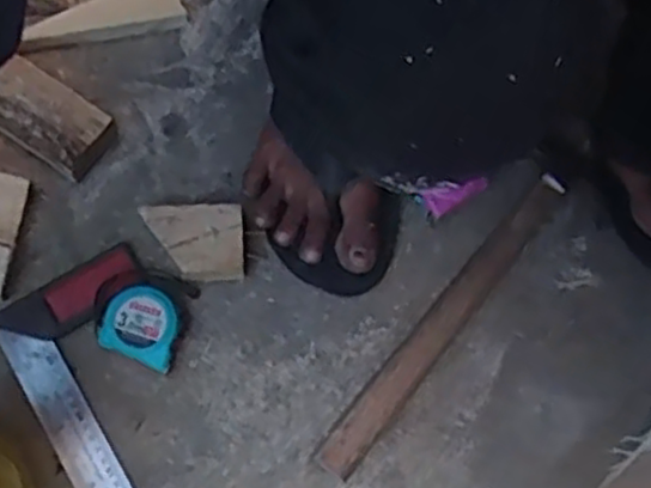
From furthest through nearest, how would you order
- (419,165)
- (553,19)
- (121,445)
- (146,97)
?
(146,97)
(121,445)
(419,165)
(553,19)

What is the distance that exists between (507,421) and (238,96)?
346 millimetres

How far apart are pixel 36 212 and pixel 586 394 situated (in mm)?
461

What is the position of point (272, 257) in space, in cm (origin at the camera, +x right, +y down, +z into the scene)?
(-4.3, 1.1, 68.9)

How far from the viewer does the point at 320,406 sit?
25.86 inches

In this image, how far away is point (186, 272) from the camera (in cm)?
66.1

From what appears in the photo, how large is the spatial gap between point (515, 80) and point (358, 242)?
382 mm

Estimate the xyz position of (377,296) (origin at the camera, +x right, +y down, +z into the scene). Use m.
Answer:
(0.042, 0.042, 0.683)

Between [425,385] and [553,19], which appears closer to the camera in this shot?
[553,19]

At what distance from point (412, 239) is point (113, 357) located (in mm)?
254

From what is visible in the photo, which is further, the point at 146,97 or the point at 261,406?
the point at 146,97

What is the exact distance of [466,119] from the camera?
300mm

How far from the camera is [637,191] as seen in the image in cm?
68.6

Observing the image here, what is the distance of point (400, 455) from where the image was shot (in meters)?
0.65

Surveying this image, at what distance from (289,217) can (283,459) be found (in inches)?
7.35

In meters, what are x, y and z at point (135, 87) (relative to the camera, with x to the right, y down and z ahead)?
(-0.162, -0.134, 0.726)

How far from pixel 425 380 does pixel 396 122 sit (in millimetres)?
396

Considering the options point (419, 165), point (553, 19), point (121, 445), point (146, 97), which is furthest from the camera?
point (146, 97)

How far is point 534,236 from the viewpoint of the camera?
0.69 m

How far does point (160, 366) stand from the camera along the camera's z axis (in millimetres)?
639

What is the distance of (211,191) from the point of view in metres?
0.69

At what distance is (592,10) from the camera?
0.934 feet

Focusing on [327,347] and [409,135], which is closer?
[409,135]
